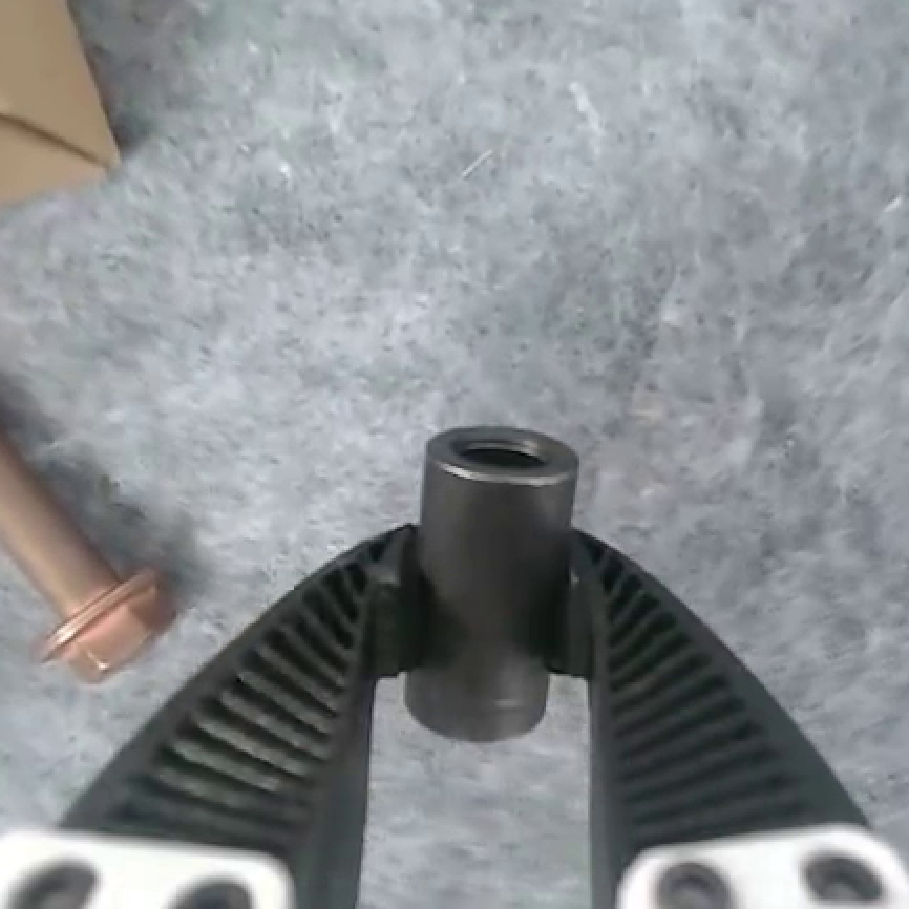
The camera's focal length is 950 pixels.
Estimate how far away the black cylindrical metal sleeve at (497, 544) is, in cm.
12.4
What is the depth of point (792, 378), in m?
0.150
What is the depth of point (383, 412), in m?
0.152
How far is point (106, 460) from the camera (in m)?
0.154
